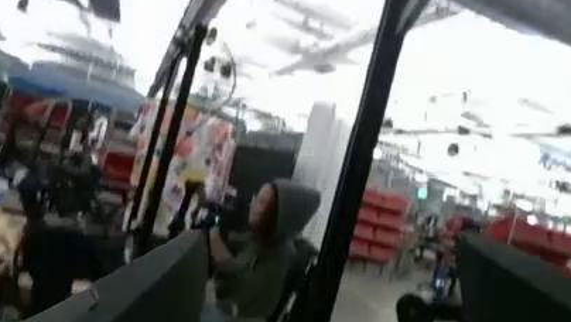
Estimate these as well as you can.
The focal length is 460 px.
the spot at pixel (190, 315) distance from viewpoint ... 9.3cm.
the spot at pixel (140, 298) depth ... 7.1cm.
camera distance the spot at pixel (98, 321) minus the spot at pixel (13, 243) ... -180.8cm.
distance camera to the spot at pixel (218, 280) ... 190.8cm.
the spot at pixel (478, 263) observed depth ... 9.1cm.
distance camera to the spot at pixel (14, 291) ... 156.5cm.
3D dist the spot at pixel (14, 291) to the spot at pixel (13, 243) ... 37.4cm.
